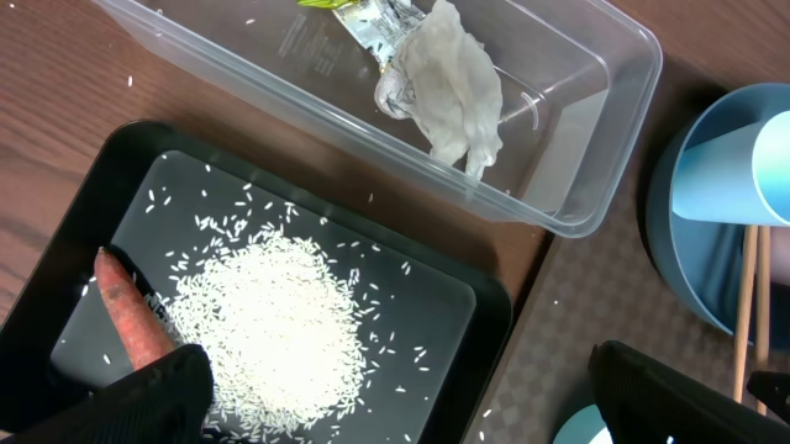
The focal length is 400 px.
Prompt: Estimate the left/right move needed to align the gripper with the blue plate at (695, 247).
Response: Right by 25.2cm.

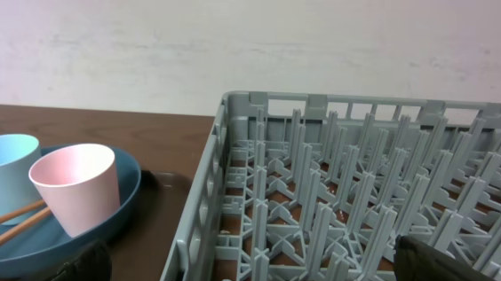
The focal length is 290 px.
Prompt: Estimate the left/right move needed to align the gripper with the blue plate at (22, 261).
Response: Left by 18.5cm.

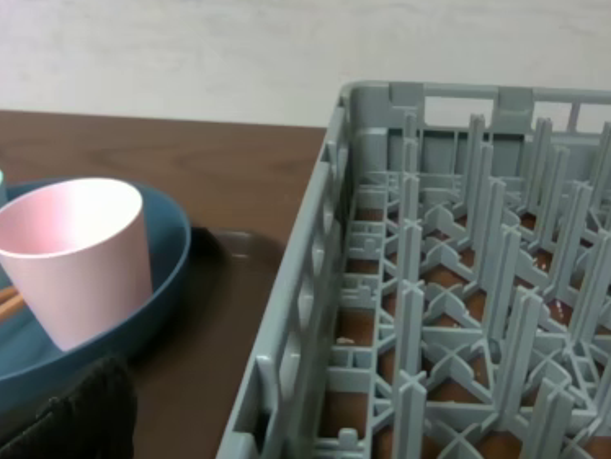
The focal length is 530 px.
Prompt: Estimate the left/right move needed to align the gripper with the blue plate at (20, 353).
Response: Left by 21.4cm.

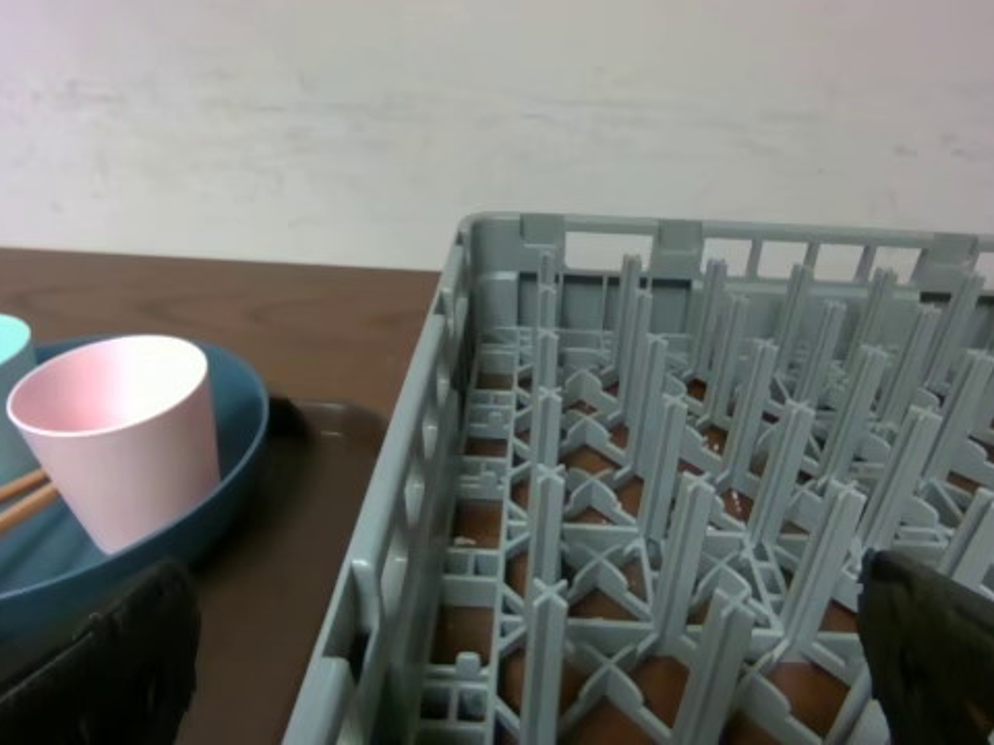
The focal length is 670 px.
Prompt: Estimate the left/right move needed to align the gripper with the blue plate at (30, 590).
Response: Left by 17.3cm.

